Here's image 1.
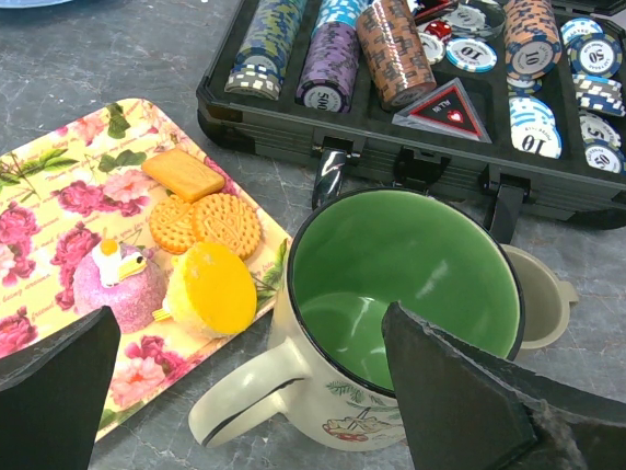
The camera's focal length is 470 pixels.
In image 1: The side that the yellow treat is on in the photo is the left.
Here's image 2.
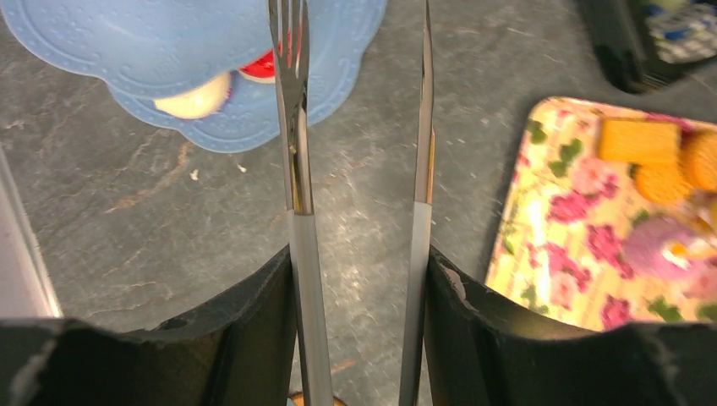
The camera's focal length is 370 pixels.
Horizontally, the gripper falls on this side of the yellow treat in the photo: left
